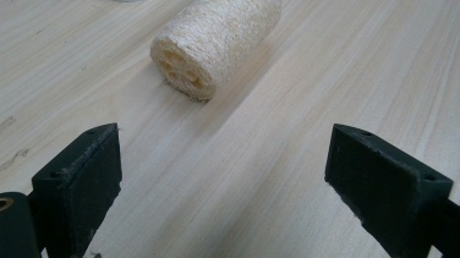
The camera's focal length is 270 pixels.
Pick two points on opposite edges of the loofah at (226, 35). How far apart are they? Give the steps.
Real size ≈ 4.5 cm
Edges: (189, 5), (250, 54)
Size in pixels = √((250 - 189)² + (54 - 5)²) = 78 px
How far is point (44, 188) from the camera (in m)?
0.062
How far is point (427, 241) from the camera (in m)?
0.064
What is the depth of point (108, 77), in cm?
18.2
